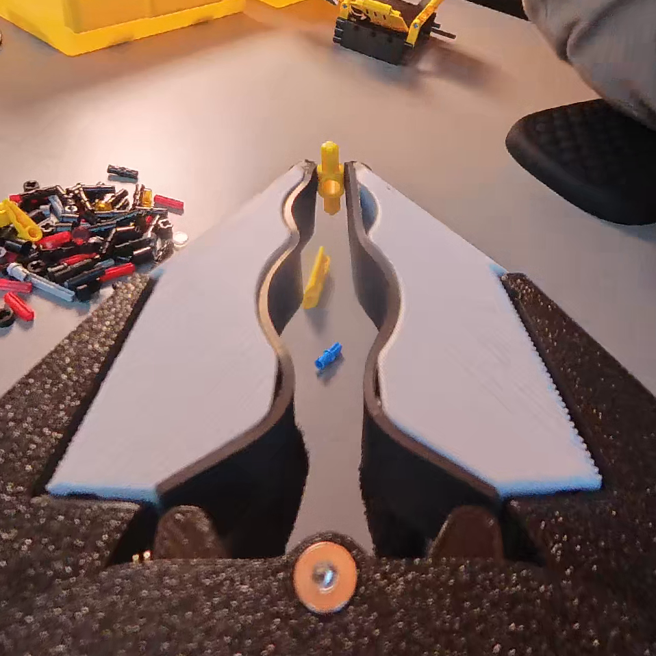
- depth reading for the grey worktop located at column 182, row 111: 13.9 in
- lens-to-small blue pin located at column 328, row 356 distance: 9.6 in
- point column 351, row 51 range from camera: 18.3 in
